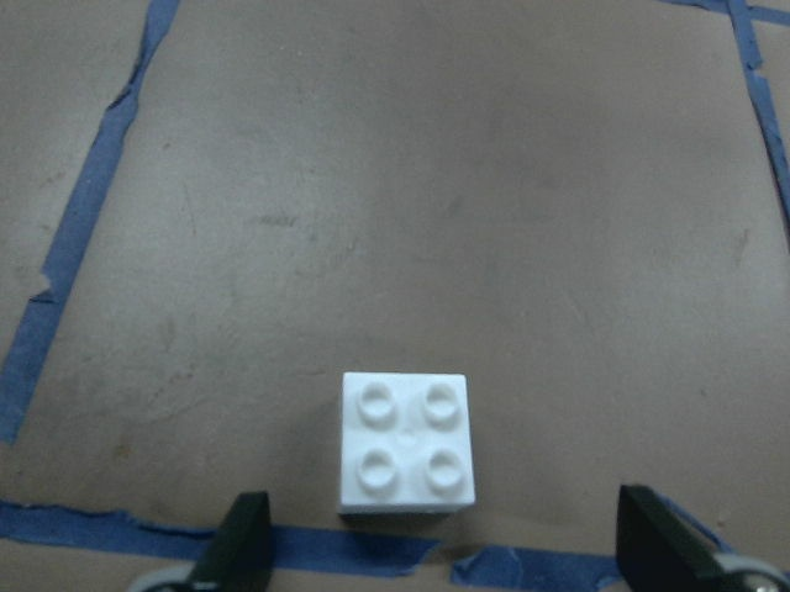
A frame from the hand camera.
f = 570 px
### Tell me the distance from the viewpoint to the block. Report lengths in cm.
13.8 centimetres

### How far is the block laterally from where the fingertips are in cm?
left: 0.9 centimetres

